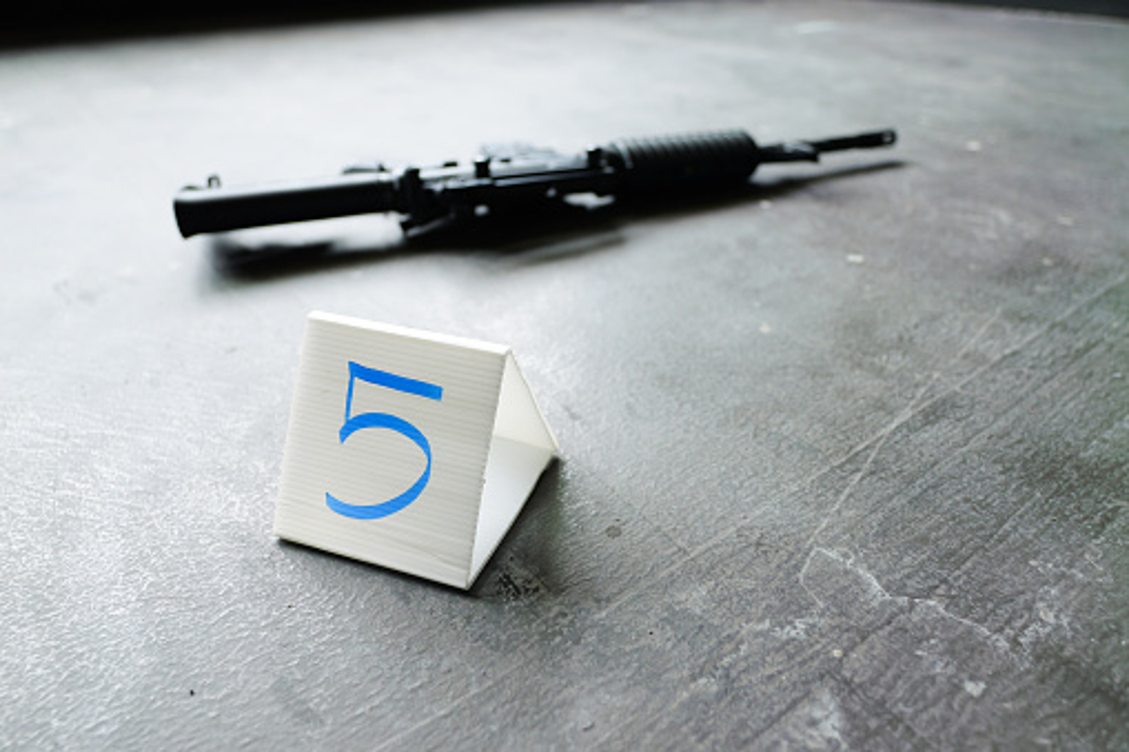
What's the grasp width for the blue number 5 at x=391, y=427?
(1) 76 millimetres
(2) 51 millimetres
2

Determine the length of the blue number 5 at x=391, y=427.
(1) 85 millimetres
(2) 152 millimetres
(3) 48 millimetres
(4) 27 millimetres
1

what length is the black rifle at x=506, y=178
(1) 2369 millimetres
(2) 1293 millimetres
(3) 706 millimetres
3

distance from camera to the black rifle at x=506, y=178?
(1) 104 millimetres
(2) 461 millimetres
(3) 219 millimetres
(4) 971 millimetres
4

